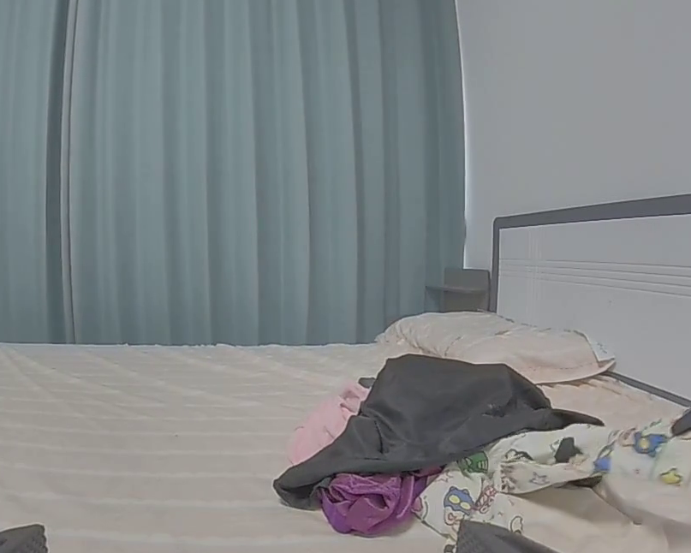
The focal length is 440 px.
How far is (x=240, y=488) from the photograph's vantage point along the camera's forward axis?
0.535 m

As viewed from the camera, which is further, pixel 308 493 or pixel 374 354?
pixel 374 354

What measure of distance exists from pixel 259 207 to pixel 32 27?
4.377 feet

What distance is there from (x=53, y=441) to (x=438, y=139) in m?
1.863

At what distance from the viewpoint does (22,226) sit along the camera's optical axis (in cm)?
153.8

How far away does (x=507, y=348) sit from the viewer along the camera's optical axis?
1.094 metres

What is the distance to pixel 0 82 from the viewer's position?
149.5cm

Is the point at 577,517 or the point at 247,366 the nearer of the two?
the point at 577,517

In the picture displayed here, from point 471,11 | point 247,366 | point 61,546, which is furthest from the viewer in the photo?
point 471,11

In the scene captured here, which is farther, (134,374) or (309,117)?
(309,117)

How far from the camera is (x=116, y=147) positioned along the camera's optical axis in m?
1.630

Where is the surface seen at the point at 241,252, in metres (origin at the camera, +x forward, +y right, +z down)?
(1.756, -0.417, -0.098)

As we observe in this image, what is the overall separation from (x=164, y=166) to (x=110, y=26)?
700 millimetres

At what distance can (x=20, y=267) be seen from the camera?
1539 mm

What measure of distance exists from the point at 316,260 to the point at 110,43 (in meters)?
1.292

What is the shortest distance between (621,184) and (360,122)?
1.079 m

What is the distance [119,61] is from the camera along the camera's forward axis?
1.617 metres

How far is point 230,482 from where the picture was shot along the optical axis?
547 millimetres

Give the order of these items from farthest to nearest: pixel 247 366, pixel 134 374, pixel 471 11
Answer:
pixel 471 11 > pixel 247 366 > pixel 134 374

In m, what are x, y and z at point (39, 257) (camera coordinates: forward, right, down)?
(1.557, -1.250, -0.101)

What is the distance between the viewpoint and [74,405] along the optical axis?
2.551ft

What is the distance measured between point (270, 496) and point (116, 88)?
1757 mm

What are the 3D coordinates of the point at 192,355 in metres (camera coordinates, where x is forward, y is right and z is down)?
(1.299, -0.469, 0.244)
